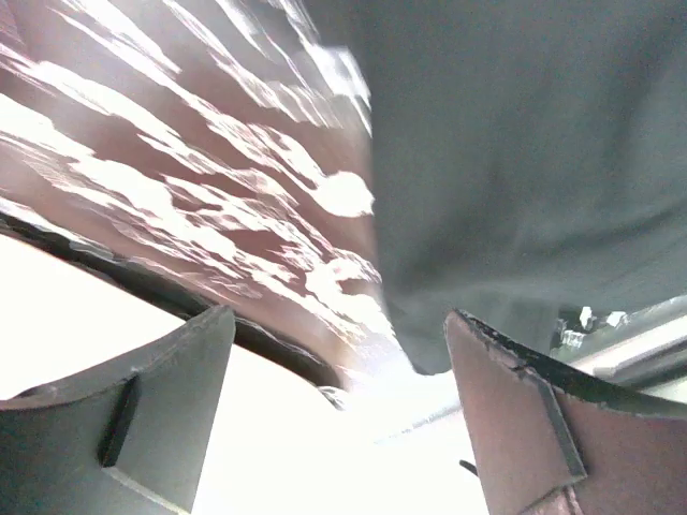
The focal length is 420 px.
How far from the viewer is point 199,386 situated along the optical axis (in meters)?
0.112

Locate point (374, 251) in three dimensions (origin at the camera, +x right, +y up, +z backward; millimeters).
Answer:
(18, 6, -256)

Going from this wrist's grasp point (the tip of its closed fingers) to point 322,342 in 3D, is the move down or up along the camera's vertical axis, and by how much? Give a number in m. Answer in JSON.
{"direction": "down", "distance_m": 0.047}

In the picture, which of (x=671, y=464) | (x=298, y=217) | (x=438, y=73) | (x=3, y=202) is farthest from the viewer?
(x=3, y=202)

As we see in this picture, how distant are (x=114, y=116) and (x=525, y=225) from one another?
23.3 centimetres

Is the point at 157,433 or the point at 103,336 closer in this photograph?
the point at 157,433

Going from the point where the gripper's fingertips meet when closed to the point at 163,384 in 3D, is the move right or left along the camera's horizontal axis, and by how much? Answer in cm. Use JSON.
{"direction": "left", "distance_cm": 3.7}

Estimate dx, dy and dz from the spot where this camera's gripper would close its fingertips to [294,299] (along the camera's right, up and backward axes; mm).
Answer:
(-35, -9, -159)

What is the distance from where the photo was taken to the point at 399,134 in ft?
0.655

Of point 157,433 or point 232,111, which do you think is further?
point 232,111

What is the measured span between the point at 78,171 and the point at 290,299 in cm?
16.4

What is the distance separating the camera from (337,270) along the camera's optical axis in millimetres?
276

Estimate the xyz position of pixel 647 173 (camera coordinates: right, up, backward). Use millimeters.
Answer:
(134, 39, -184)

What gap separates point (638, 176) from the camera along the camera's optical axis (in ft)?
0.608

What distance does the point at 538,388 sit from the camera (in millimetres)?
79

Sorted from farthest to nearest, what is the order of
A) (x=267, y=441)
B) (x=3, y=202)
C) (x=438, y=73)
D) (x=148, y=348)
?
1. (x=267, y=441)
2. (x=3, y=202)
3. (x=438, y=73)
4. (x=148, y=348)

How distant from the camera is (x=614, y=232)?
0.208 m

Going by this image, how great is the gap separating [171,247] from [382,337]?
0.168 metres

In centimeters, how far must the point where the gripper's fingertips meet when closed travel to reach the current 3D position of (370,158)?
9.7

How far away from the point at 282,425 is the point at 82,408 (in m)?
0.342

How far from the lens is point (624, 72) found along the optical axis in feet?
0.524

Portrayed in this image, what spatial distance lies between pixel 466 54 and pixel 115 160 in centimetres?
21.1

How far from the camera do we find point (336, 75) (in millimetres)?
187

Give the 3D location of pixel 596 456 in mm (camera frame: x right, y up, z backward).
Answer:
(37, -29, -61)

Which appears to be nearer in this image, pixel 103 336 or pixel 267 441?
pixel 103 336

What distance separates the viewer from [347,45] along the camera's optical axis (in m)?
0.178

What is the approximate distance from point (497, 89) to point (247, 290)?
218mm
